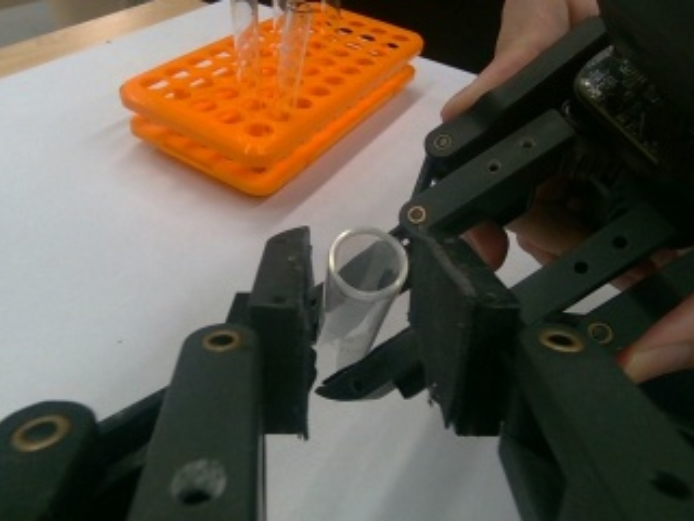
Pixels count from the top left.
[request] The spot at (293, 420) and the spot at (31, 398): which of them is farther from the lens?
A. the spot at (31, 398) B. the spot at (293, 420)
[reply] A
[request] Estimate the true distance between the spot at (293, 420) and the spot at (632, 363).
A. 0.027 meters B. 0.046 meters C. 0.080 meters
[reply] C
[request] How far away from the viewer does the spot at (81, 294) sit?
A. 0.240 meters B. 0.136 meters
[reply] A
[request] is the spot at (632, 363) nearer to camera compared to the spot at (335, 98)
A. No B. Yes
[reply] B
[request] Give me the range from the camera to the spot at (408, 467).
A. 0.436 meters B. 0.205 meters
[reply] B
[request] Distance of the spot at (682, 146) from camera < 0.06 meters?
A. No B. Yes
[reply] A
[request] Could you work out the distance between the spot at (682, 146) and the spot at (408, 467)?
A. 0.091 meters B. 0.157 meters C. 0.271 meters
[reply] B
